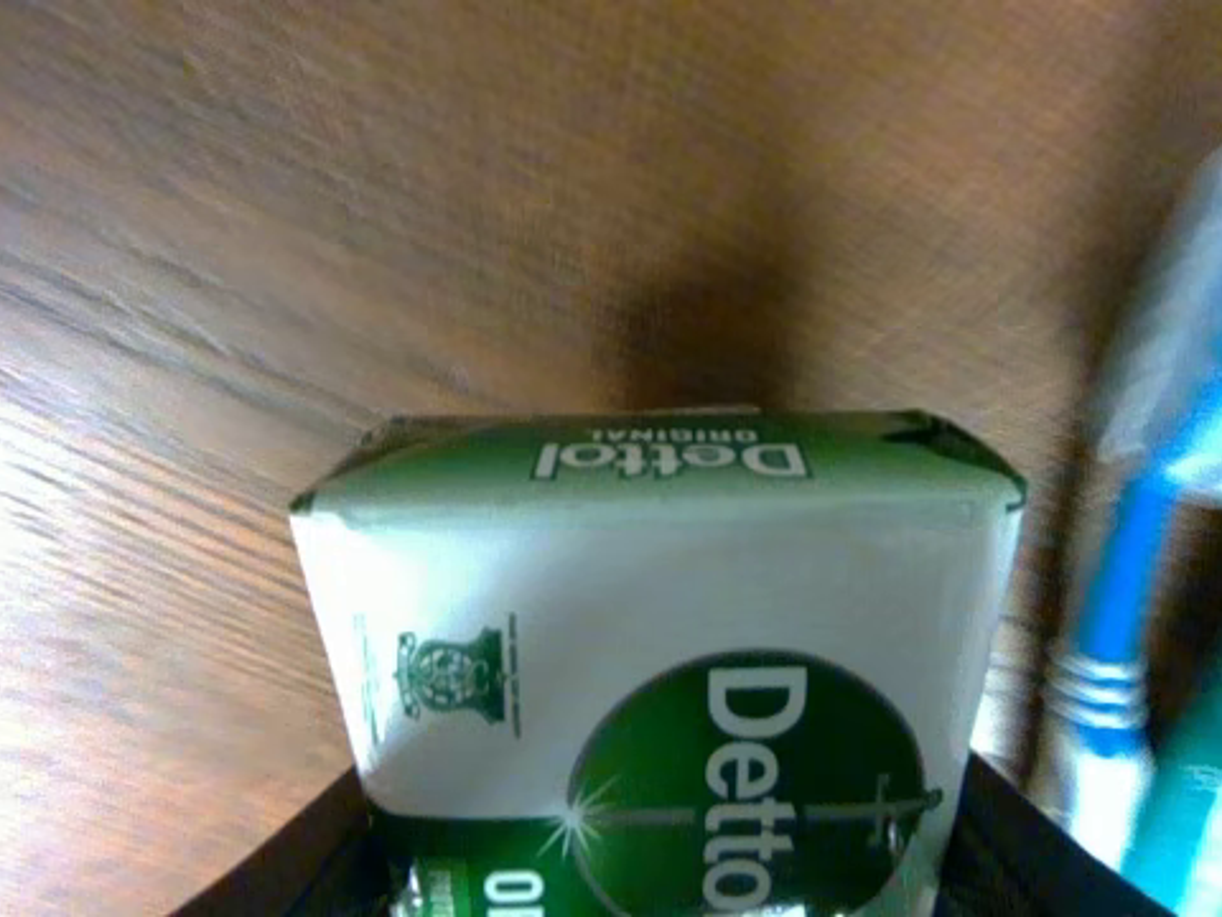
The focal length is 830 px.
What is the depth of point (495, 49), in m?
0.09
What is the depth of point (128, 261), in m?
0.10
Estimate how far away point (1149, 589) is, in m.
0.11
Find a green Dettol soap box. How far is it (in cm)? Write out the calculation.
Location: (658, 607)
Edge pixels: (332, 664), (986, 664)
Span in pixels = 986 - 332 = 654 px
Actual span ~ 4.8 cm
Distance from the camera = focal length * actual span / span in pixels = 830 * 4.8 / 654 = 6.1 cm
